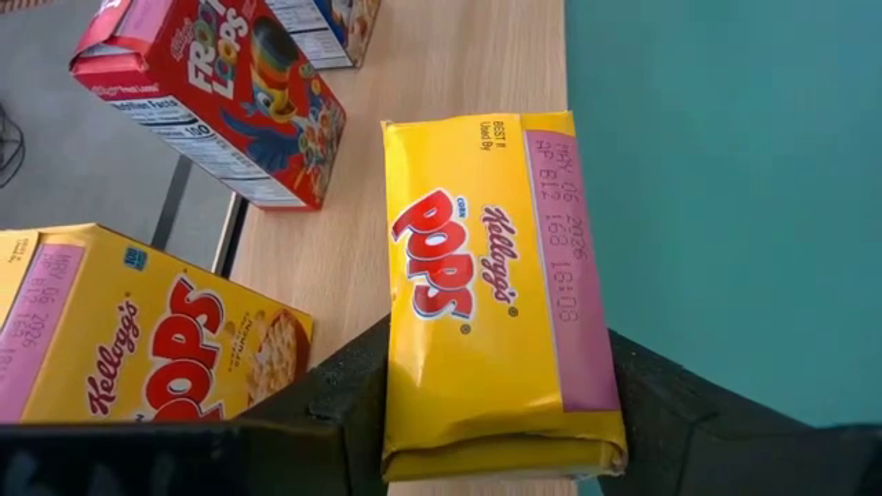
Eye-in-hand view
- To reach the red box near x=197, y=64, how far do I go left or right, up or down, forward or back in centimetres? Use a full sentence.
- Expressed in the hand's own frame, the displacement to the red box near x=197, y=64 is 11.0 centimetres left, 6.6 centimetres up and 9.6 centimetres forward.
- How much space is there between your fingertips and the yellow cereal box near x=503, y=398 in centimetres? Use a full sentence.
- The distance from the fingertips to the yellow cereal box near x=503, y=398 is 3.6 centimetres.
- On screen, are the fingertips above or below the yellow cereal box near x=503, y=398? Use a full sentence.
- The fingertips appear above the yellow cereal box near x=503, y=398 in the camera image.
